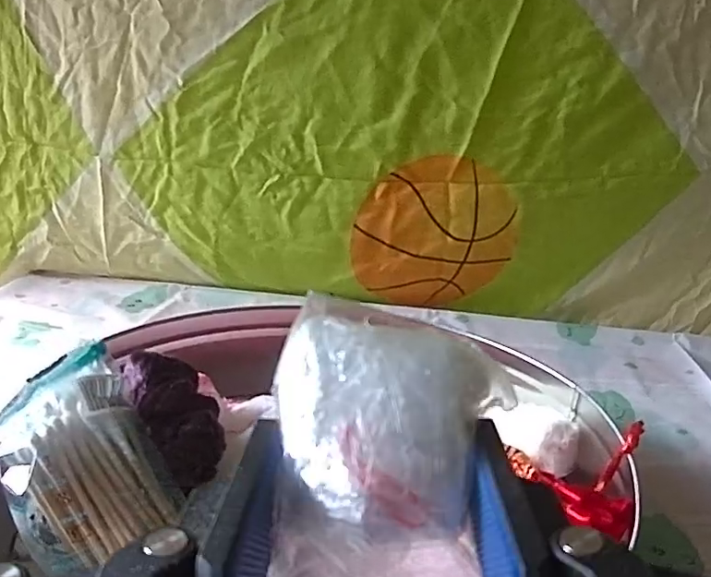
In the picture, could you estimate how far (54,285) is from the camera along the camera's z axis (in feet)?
1.767

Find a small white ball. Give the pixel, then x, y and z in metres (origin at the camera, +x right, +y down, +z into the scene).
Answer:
(561, 447), at (0.095, 0.074, 0.242)

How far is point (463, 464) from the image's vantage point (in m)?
0.105

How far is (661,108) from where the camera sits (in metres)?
0.420

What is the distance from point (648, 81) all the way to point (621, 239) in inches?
5.83

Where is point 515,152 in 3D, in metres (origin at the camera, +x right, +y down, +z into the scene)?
(0.133, -0.114, 0.448)

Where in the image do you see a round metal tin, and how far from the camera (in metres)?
(608, 439), 0.224 metres

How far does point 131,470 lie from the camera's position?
0.572 feet

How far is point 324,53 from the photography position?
43.7 centimetres

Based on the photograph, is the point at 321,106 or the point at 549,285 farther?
the point at 549,285

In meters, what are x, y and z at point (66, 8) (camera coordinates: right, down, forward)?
(-0.279, -0.267, 0.441)

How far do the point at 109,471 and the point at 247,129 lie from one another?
0.357 m

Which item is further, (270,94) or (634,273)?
(634,273)

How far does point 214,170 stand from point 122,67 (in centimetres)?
13.4

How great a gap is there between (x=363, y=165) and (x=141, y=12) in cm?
24.8

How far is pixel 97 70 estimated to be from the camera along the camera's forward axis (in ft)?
1.505

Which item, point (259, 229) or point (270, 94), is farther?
point (259, 229)

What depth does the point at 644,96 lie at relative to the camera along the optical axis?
0.418m

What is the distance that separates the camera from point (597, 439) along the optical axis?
23.4 centimetres

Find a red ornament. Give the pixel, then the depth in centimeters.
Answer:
[594, 493], 18.1 centimeters
